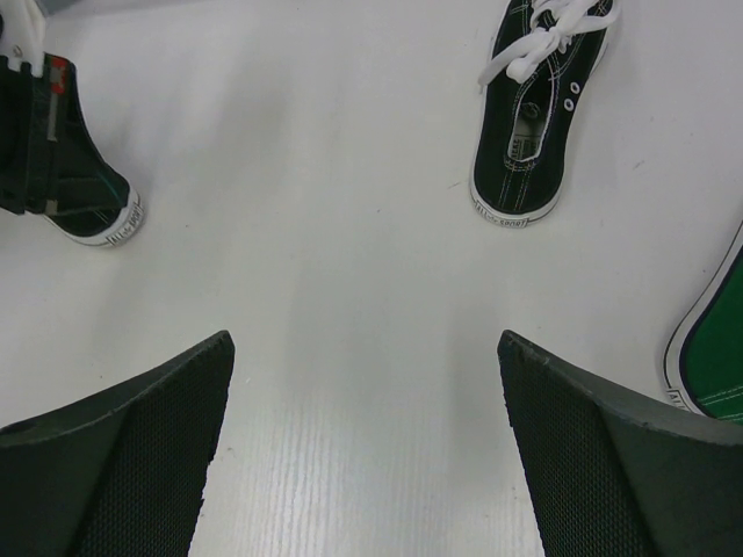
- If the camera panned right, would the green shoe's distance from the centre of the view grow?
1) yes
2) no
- 2
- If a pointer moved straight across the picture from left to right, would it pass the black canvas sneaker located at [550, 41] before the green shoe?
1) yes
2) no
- 1
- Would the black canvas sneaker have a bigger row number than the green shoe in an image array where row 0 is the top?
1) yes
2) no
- 2
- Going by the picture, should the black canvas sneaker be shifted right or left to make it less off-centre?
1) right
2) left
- 2
